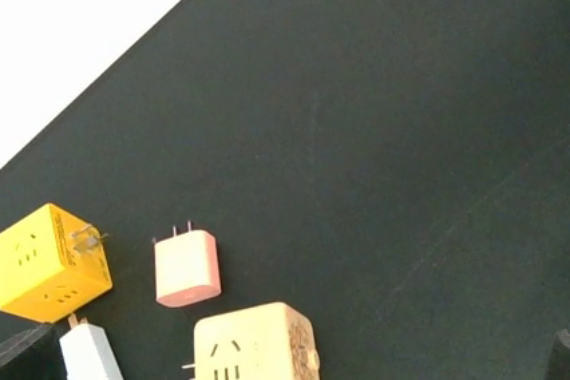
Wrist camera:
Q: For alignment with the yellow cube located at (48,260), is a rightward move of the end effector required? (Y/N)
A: N
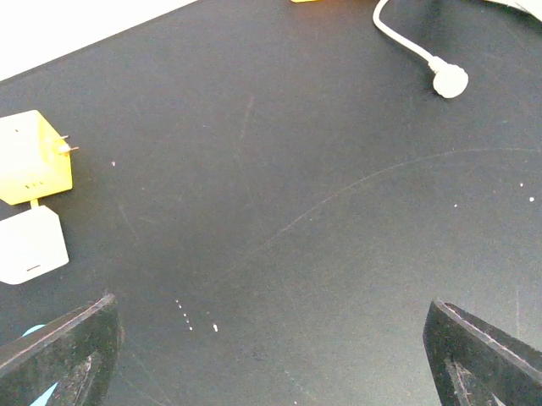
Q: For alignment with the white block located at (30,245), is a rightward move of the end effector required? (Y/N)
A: N
